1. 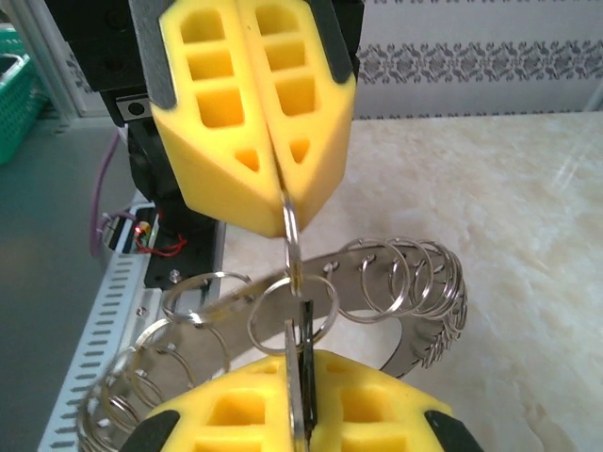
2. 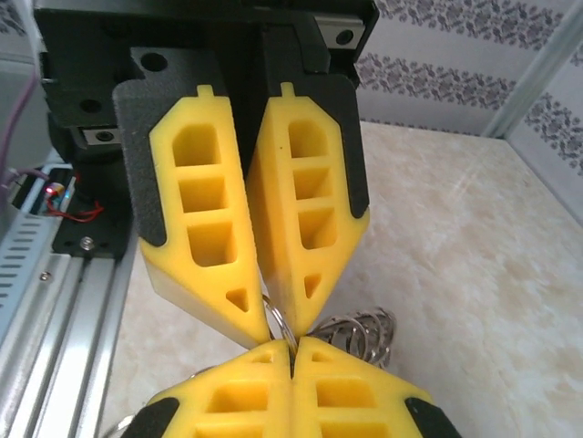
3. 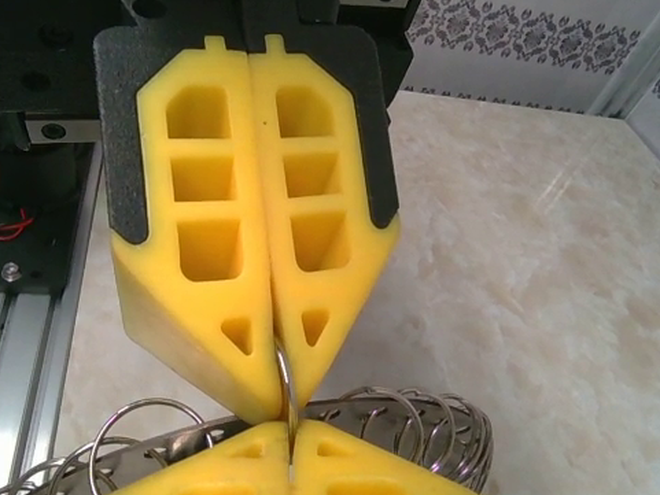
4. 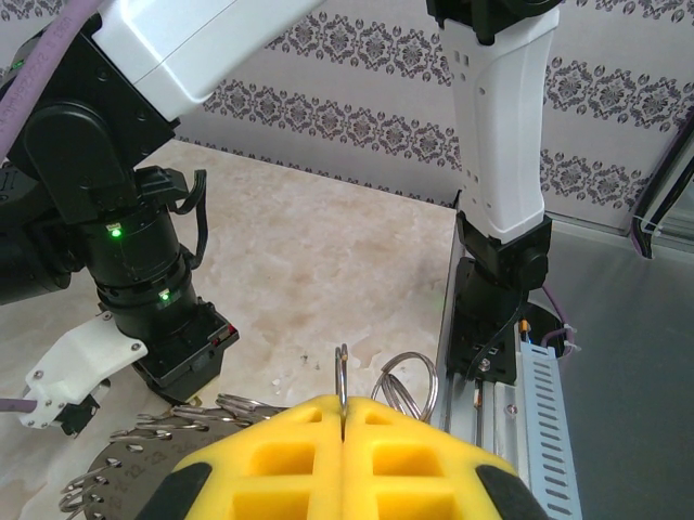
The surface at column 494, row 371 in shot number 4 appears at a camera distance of 0.434 m.
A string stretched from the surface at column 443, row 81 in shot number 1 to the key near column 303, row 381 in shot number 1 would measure 0.741 m.
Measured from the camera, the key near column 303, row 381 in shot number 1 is 0.073 m away.
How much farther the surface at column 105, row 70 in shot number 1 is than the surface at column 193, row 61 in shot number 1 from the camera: 0.035 m.
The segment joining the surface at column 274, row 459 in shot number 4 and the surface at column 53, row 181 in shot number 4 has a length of 0.188 m.
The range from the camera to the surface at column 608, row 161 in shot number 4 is 0.659 m.
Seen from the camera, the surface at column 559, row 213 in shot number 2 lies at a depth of 0.628 m.
